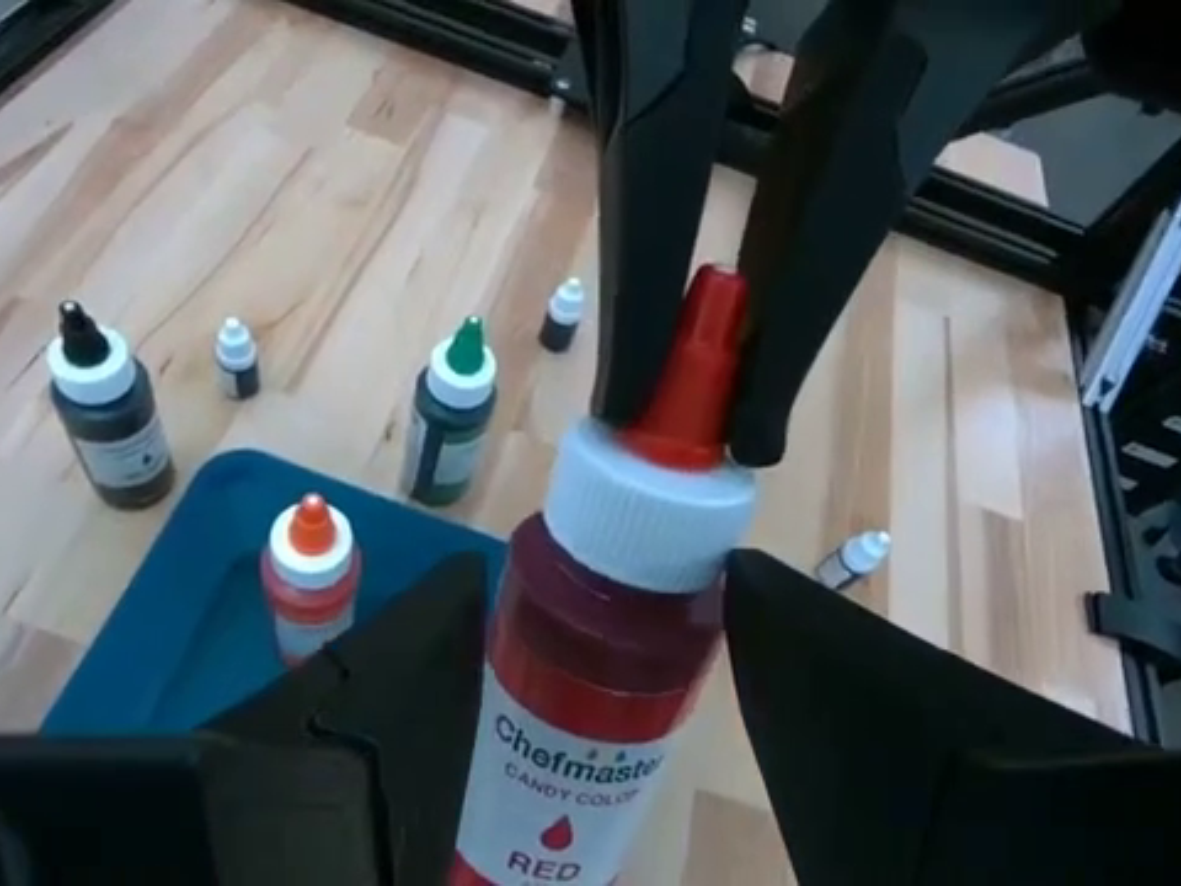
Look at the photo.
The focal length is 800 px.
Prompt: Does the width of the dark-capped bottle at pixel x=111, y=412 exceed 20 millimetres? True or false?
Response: true

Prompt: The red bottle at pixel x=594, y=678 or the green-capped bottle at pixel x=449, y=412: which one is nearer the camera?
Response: the red bottle

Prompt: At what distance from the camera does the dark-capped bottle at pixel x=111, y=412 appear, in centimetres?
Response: 30.1 centimetres

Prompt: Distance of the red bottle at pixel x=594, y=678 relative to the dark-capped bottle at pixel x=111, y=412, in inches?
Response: 10.4 inches

